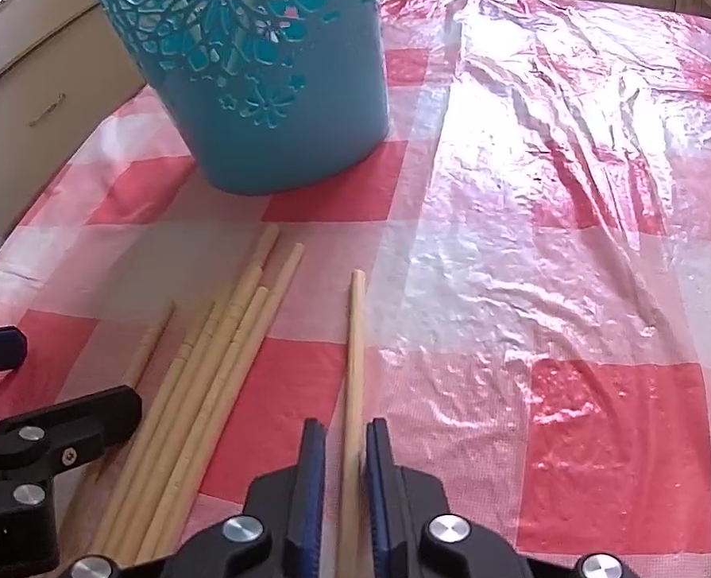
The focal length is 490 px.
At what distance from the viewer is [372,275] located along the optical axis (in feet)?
0.554

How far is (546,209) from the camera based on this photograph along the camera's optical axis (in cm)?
17.4

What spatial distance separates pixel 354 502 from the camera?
0.118 meters

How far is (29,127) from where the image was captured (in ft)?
3.278

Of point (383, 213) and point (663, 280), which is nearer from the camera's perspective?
point (663, 280)

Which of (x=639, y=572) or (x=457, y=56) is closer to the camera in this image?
(x=639, y=572)

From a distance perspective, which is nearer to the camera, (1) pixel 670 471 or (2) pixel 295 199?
(1) pixel 670 471

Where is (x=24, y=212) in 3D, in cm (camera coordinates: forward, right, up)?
(104.0, -85.0, 20.9)

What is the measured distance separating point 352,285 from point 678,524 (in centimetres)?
12.6

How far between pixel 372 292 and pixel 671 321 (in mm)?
100

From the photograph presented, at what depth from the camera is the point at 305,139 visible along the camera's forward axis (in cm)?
19.4

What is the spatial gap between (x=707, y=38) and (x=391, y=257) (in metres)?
0.311

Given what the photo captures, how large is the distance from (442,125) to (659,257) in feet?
0.390

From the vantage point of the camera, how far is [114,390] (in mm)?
135

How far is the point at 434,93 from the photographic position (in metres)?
0.244

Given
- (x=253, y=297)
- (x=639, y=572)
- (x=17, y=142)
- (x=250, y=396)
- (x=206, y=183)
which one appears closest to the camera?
(x=639, y=572)

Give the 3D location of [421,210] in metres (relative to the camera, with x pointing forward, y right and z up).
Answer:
(0.186, 0.025, 0.030)

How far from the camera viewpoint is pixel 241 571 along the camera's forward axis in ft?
0.222

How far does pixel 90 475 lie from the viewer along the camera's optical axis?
0.442ft

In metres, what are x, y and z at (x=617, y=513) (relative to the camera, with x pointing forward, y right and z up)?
(0.100, 0.066, -0.055)

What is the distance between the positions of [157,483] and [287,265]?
0.091 meters

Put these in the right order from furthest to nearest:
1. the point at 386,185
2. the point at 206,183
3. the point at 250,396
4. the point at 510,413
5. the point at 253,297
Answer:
1. the point at 206,183
2. the point at 386,185
3. the point at 253,297
4. the point at 250,396
5. the point at 510,413

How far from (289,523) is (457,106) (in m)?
0.212
